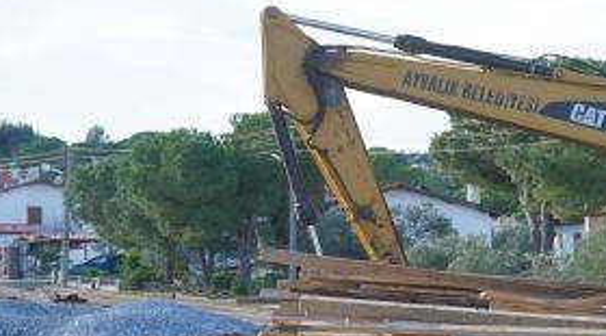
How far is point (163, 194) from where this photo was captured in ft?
167

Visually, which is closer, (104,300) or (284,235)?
(104,300)

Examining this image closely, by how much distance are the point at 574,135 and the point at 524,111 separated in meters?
0.49

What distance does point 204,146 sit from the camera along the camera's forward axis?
50221 millimetres

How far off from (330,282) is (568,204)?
3007cm

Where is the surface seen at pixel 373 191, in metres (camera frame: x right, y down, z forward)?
(0.62, 0.21, 14.08)

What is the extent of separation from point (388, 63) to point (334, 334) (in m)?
4.56

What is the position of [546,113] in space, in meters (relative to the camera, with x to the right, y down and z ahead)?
(2.11, -0.47, 13.84)

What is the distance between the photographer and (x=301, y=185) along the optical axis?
523 inches

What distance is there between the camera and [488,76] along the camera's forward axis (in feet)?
45.5

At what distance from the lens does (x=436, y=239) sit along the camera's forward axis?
4636cm

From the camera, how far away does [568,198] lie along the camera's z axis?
4052cm

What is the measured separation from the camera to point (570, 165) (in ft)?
130

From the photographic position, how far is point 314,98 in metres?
14.1

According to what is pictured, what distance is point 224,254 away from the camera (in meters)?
55.4

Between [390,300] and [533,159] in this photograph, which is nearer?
[390,300]

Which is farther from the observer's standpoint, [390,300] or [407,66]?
[407,66]

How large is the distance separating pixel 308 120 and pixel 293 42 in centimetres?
69

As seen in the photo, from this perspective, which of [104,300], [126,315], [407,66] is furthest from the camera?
[104,300]

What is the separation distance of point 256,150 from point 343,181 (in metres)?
37.3

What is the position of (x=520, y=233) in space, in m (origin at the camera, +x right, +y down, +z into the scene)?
(6.26, 1.87, 45.97)

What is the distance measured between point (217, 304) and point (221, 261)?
22.3 meters

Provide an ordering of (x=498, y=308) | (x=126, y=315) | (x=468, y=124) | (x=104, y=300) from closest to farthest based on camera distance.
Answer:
(x=498, y=308), (x=126, y=315), (x=104, y=300), (x=468, y=124)
